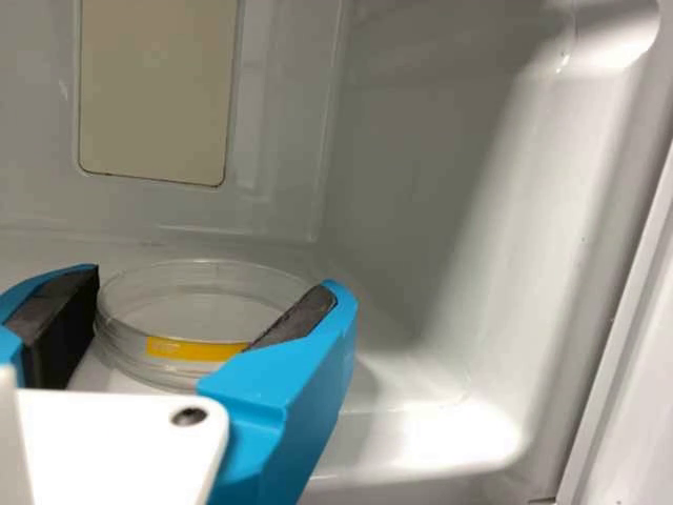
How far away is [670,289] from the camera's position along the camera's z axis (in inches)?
4.77

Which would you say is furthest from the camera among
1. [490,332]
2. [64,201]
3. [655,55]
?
[64,201]

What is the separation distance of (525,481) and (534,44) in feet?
0.458

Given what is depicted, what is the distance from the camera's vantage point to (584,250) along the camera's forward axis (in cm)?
13.3

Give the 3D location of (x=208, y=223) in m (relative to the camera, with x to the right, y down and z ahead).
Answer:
(-0.086, -0.019, 0.320)

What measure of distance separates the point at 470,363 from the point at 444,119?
0.332 ft

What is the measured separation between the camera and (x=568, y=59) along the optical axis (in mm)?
142

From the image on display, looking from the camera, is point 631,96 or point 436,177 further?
point 436,177

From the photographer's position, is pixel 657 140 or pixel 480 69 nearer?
pixel 657 140

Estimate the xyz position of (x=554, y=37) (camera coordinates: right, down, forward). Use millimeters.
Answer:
(68, -66, 147)

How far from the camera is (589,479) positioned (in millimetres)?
138

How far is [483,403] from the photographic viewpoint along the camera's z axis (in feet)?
0.532

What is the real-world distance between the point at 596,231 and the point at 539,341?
1.44 inches

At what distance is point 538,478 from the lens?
151 mm

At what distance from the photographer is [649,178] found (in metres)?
0.126

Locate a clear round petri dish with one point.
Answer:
[201, 296]

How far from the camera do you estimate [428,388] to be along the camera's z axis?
0.171 m

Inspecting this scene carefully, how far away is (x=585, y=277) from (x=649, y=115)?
0.045 meters
